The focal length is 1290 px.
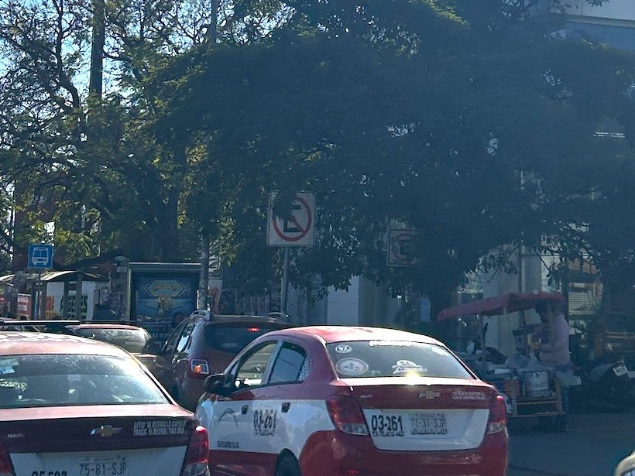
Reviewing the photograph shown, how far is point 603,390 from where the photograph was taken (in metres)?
21.6

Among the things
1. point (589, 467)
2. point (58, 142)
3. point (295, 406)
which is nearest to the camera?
point (295, 406)

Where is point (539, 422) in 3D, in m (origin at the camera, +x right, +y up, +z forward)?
(3.22, -2.67, 18.65)

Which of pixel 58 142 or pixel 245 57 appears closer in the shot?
pixel 245 57

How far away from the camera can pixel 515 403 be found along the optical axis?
59.2ft

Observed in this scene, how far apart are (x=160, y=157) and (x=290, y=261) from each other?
674 cm

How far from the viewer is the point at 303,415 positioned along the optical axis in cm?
1019

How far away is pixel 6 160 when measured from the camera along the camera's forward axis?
1240 inches

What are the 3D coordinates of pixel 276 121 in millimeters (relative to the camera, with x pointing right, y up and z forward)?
(-615, 1740, 19339)

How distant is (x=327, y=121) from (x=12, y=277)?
79.0 feet

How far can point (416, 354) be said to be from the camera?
420 inches

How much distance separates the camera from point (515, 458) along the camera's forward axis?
15619 millimetres

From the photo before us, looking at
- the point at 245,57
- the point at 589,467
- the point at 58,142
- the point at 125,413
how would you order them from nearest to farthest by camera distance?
1. the point at 125,413
2. the point at 589,467
3. the point at 245,57
4. the point at 58,142

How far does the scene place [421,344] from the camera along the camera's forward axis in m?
10.9

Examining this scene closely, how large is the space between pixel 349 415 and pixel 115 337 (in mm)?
9701

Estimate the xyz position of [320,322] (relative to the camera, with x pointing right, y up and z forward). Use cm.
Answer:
(10, -209, 3223)

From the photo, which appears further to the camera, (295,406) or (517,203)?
(517,203)

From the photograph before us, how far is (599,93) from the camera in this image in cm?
2096

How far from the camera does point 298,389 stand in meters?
10.4

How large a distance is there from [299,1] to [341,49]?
1553 mm

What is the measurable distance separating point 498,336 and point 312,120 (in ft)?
30.4

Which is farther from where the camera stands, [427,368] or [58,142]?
[58,142]

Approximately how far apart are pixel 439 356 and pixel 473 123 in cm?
952
